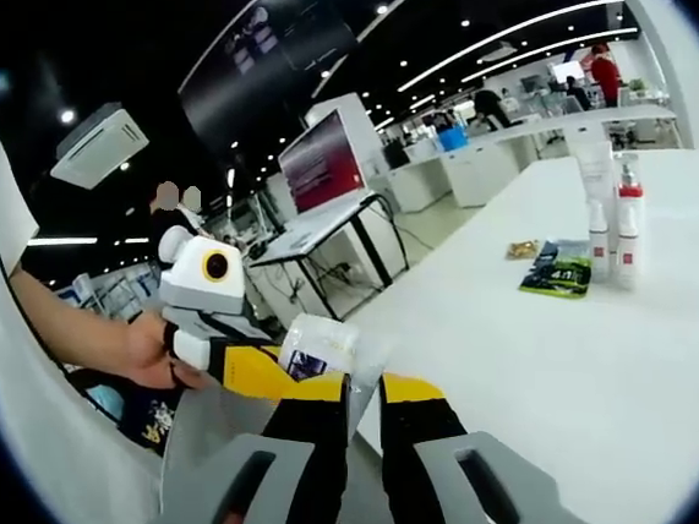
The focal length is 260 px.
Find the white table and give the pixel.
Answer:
[582, 376]

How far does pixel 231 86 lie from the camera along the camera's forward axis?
56.6 centimetres

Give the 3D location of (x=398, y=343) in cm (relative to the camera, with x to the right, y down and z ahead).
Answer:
(7.5, 12.7, 38.4)

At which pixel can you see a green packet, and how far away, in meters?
[557,268], 0.315 meters

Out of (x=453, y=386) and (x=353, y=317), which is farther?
(x=353, y=317)

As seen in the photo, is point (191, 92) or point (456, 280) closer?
point (456, 280)

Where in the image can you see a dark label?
[307,366]

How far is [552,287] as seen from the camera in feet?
0.969

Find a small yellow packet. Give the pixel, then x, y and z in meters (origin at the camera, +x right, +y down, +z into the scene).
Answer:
[523, 250], at (0.331, -0.022, 0.415)

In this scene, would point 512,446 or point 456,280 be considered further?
point 456,280

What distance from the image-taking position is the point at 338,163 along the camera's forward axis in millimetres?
631

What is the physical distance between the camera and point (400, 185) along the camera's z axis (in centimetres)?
365.3

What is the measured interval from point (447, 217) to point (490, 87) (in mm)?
3895

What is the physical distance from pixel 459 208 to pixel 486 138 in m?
0.968

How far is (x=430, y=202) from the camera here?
143.99 inches

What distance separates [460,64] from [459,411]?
6337mm

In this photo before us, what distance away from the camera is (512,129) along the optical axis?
2.458m

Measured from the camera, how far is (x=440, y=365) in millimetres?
303

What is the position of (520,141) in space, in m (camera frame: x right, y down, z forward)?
(1.989, -1.427, 2.307)

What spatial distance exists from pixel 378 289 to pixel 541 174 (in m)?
1.624

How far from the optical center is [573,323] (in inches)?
8.94
